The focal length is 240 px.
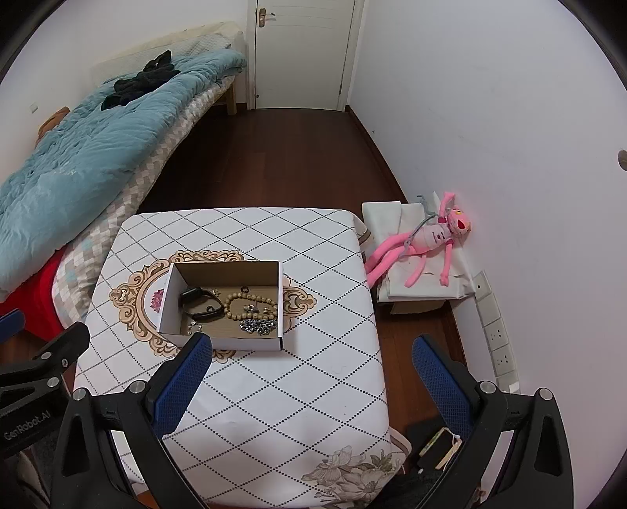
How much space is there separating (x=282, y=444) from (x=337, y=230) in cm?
41.6

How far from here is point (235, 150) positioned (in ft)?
4.757

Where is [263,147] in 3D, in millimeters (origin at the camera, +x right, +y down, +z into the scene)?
(-325, -807, 1485)

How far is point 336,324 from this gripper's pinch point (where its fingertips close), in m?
0.271

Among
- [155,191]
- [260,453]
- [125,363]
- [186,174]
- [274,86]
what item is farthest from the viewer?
[274,86]

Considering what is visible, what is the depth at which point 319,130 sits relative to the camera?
1.718 m

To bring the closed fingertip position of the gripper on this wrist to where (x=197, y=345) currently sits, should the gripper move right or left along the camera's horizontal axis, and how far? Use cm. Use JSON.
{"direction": "left", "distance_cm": 5.0}

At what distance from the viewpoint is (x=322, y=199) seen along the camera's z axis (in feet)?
4.041

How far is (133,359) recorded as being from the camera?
1.017 feet

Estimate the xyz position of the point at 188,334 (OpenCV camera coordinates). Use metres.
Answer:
(-0.201, 0.111, 0.349)

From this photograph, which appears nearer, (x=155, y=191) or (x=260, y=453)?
(x=260, y=453)

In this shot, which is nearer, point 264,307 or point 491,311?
point 264,307

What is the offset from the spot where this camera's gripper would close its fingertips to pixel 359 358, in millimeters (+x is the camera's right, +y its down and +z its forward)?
(76, 110, 231)

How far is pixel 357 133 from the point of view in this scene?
5.757 feet

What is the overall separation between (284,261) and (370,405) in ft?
0.964

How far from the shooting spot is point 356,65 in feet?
5.096

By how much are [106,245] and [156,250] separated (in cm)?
19.5

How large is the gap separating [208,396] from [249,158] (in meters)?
1.429

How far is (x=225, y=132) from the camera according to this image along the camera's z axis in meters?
1.601

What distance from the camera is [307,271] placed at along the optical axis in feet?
1.453

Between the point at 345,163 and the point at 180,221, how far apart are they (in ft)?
4.027

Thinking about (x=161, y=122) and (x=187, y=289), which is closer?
(x=187, y=289)

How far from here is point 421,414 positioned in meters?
0.682

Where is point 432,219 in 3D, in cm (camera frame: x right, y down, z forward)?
(44.6, -17.2, 79.9)

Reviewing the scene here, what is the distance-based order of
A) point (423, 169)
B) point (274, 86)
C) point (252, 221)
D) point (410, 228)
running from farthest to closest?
point (274, 86), point (423, 169), point (410, 228), point (252, 221)

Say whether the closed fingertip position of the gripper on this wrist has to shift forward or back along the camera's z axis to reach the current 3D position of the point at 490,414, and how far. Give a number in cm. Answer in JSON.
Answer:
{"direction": "back", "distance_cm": 8.0}

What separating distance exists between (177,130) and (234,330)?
2.985ft
